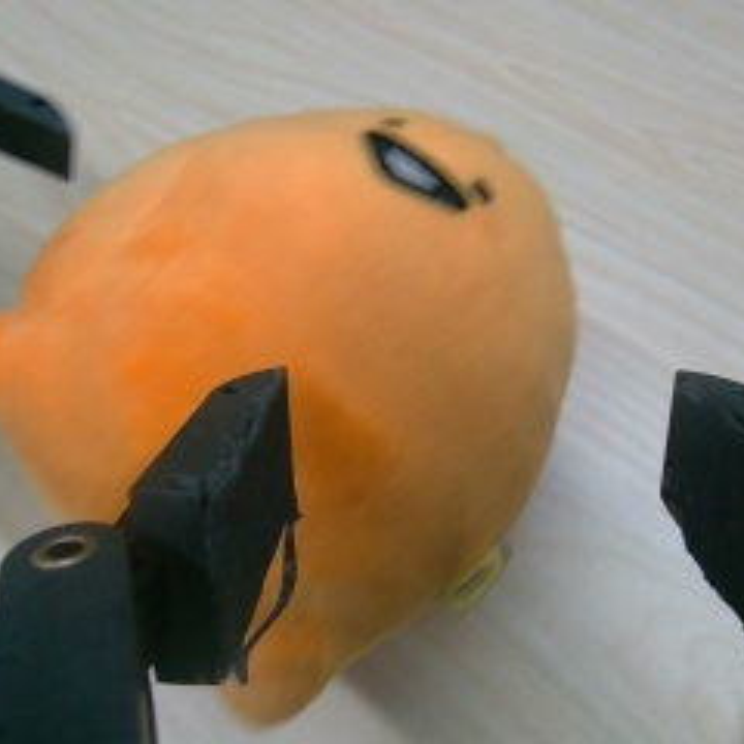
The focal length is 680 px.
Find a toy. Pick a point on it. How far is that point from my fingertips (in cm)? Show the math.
Where the fingertips would meet: pixel (473, 411), depth ≈ 11.2 cm
Toy: pixel (277, 342), depth ≈ 10.3 cm
Forward = object depth − fingertip depth = 10.3 − 11.2 = -0.9 cm
Right of the fingertips ≈ -3.1 cm
Down from the fingertips ≈ -1.1 cm
Total distance = √(forward² + right² + down²) = √((-0.9)² + (-3.1)² + (-1.1)²) = 3.4 cm
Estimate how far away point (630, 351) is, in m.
0.237
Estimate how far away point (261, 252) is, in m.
0.106
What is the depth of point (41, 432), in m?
0.108
